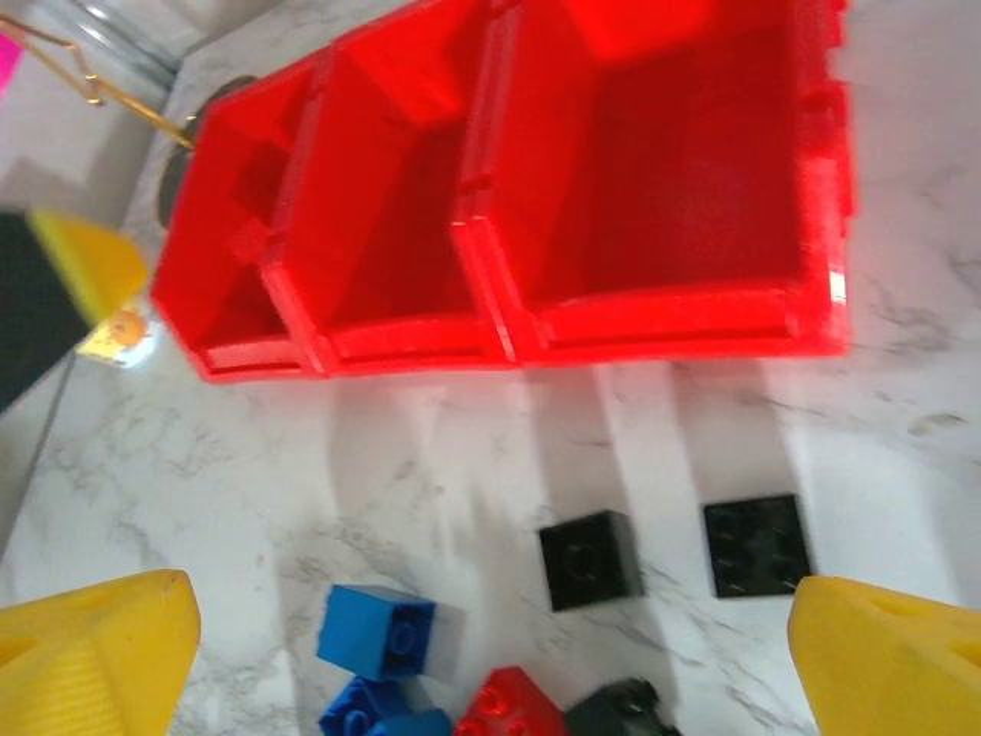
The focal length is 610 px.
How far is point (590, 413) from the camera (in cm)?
26.4
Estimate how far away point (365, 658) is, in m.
0.251
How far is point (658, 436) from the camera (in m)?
0.244
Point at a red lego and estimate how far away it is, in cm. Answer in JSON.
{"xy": [509, 706], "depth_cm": 22.3}
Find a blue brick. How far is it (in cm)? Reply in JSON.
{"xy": [376, 629], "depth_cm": 25.3}
